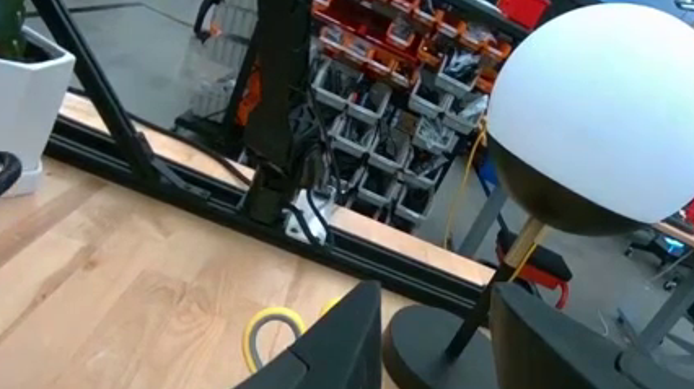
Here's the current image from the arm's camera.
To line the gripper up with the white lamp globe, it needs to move 0.162 meters to the right.
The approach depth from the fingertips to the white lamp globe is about 0.305 meters.
